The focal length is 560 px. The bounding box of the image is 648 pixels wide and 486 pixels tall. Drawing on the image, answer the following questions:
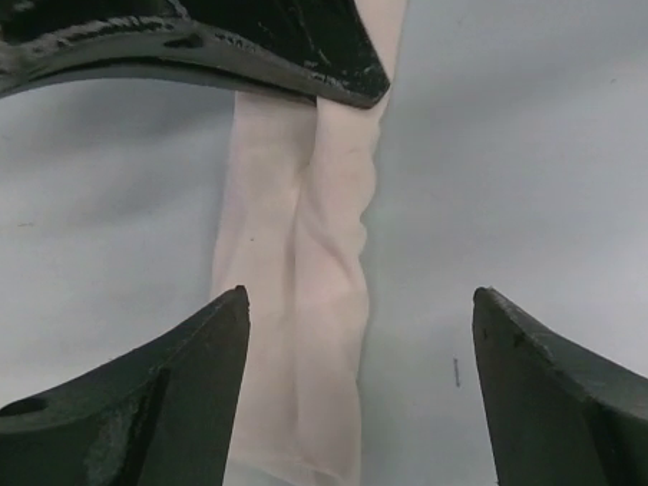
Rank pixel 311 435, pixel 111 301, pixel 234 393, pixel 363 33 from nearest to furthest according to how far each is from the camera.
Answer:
pixel 234 393 → pixel 363 33 → pixel 311 435 → pixel 111 301

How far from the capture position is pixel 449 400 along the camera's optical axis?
193mm

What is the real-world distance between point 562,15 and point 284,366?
15.7 cm

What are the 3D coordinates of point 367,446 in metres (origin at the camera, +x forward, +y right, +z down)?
(0.204, 0.016, 0.074)

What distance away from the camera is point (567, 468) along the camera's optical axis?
0.263ft

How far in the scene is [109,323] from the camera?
0.24m

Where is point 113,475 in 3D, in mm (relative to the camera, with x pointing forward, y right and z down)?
(74, -27, 30)

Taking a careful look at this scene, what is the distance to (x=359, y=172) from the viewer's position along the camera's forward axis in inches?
7.74

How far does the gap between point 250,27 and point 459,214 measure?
0.09 m

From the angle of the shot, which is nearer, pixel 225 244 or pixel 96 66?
pixel 96 66

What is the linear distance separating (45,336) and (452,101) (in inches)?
7.83

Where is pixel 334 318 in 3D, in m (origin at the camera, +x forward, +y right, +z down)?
(0.201, 0.004, 0.027)

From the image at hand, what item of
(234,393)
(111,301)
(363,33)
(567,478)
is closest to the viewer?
(567,478)

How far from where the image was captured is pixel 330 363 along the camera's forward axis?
202mm

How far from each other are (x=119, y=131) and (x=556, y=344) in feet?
0.65

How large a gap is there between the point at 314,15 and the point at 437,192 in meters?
0.07

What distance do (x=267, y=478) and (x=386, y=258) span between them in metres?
0.10

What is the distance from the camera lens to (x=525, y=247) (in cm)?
18.4

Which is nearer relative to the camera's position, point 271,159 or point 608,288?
point 608,288

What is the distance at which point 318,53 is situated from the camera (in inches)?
6.36

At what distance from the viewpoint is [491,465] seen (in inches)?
7.43

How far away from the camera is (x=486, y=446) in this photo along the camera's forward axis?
7.44 inches

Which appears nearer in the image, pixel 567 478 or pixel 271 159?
pixel 567 478
